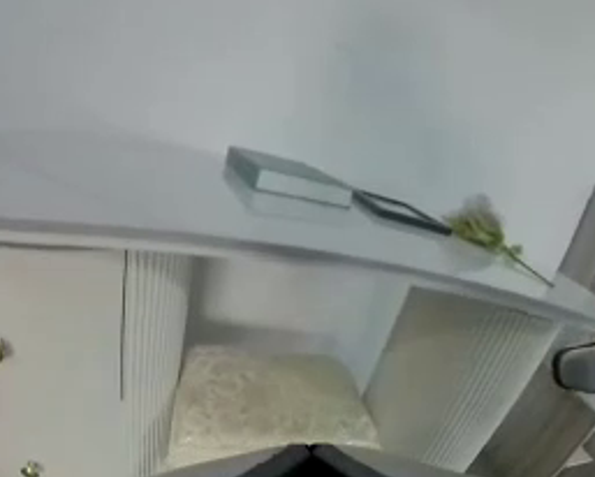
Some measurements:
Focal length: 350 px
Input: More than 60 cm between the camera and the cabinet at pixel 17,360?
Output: No
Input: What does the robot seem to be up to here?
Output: It seems to be working with or tidying the few items lying on a white tabletop.
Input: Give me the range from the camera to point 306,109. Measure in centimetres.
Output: Somewhere near 80.6 cm.
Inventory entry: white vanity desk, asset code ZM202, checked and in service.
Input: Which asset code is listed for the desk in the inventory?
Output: The desk is listed under asset code ZM202.
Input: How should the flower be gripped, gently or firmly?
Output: Gently
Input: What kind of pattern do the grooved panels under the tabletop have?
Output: Striped
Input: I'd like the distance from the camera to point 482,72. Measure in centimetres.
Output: Close to 83.6 cm.
